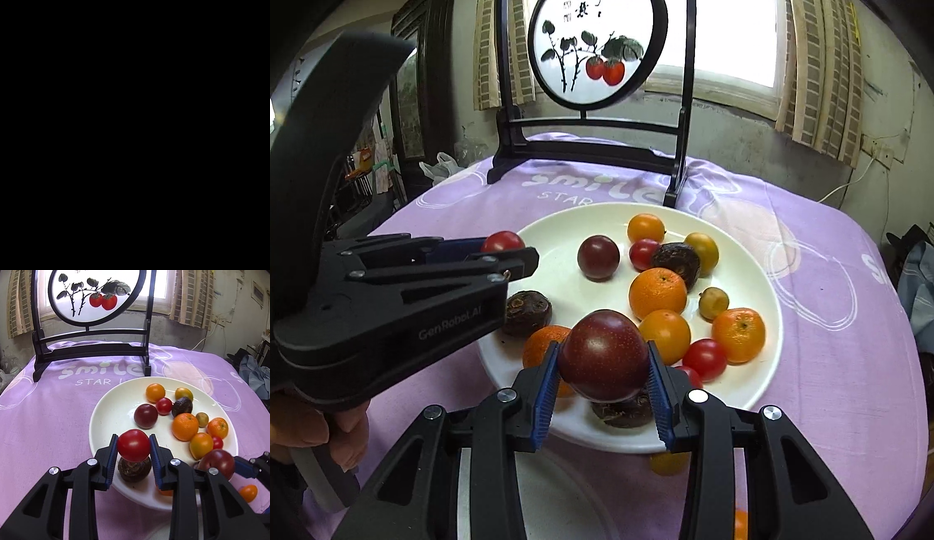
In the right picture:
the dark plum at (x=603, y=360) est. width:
3.8 cm
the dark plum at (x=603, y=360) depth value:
9.2 cm
